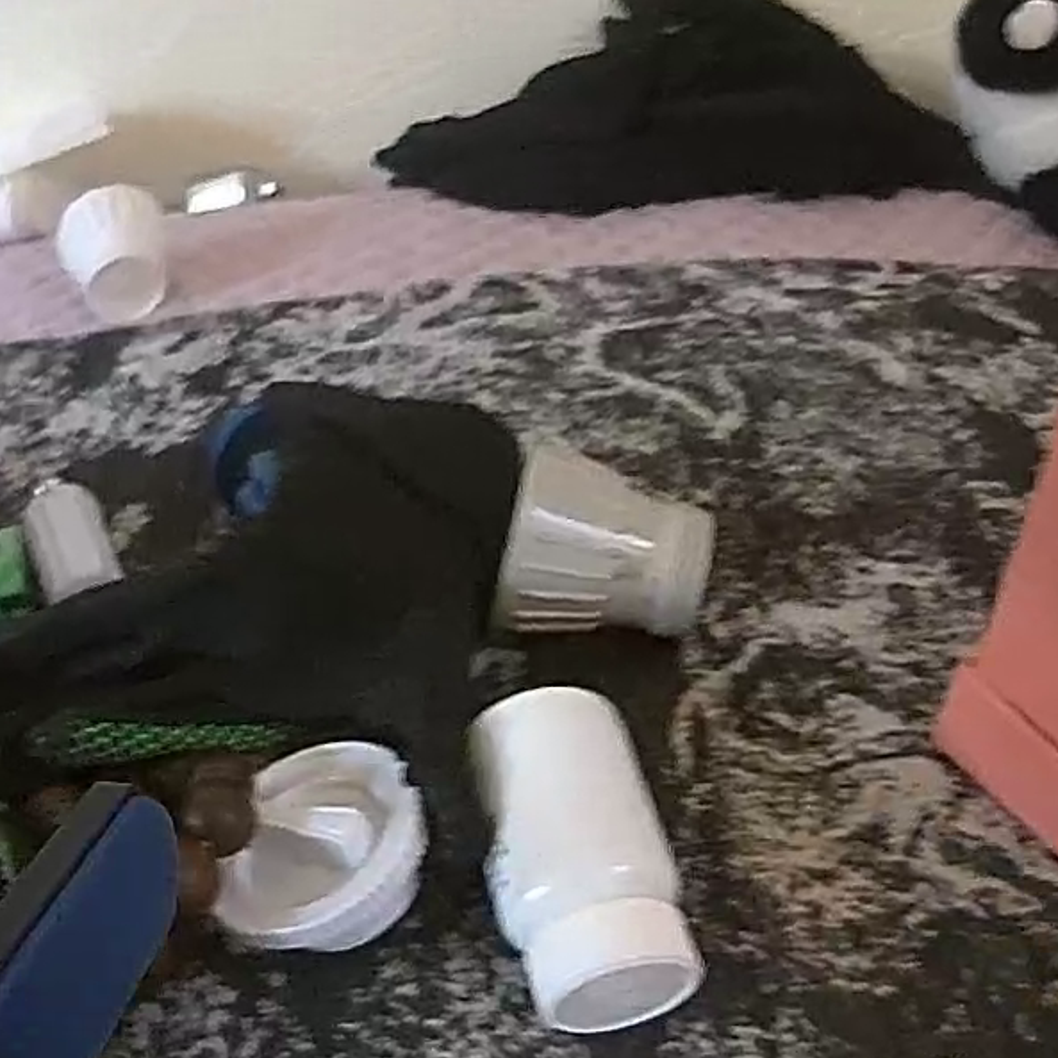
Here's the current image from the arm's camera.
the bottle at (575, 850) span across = 4.3 centimetres
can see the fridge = No
